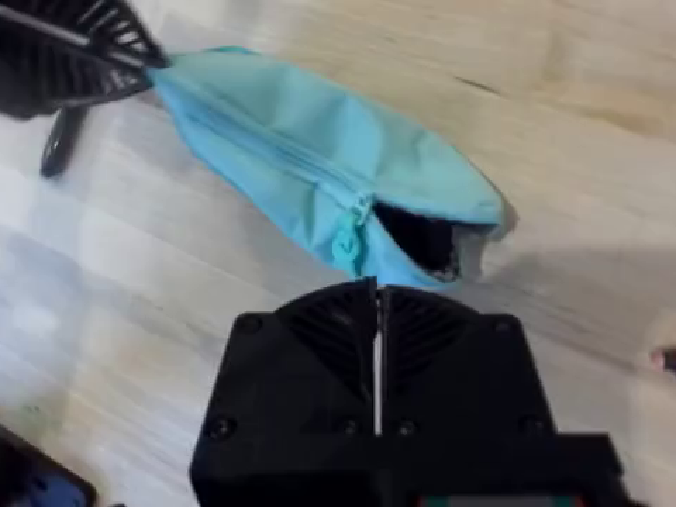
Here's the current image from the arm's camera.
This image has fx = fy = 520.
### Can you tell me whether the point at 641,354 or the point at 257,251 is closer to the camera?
The point at 641,354

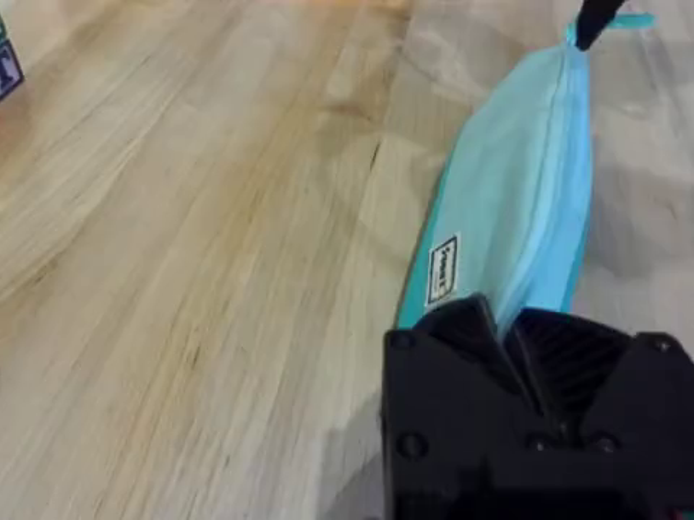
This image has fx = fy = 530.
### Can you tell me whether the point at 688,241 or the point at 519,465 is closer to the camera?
The point at 519,465

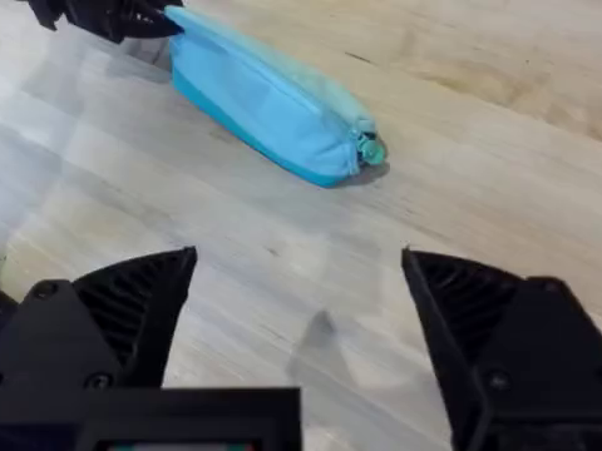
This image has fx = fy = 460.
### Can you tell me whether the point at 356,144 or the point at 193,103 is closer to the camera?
The point at 356,144

